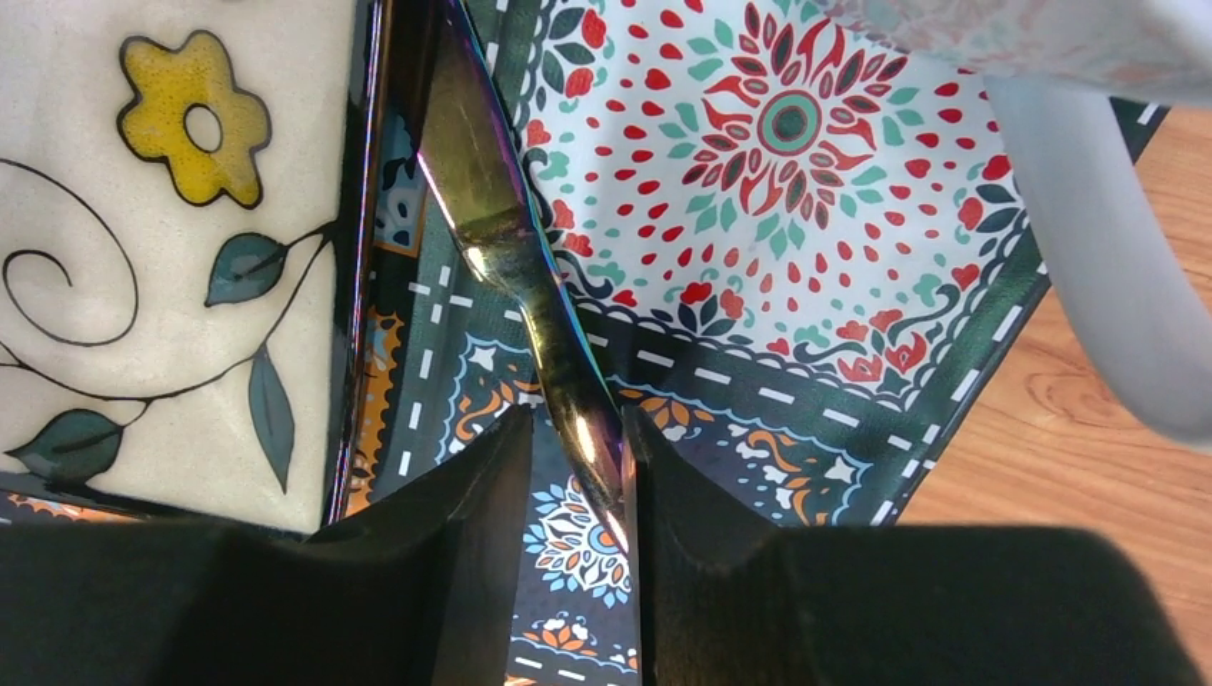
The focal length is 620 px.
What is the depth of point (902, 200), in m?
0.12
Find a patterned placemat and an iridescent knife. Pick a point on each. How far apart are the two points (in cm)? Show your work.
Patterned placemat: pixel (785, 217), depth ≈ 12.9 cm
Iridescent knife: pixel (469, 156), depth ≈ 12.4 cm
Offset in the image plane ≈ 6.6 cm
Depth offset = 12.9 − 12.4 = 0.5 cm
Total distance = √(offset in the image plane² + depth offset²) = √(6.6² + 0.5²) = 6.6 cm
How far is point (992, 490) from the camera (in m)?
0.16
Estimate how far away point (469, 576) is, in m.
0.08
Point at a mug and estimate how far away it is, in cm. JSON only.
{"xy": [1079, 182], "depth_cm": 9.2}
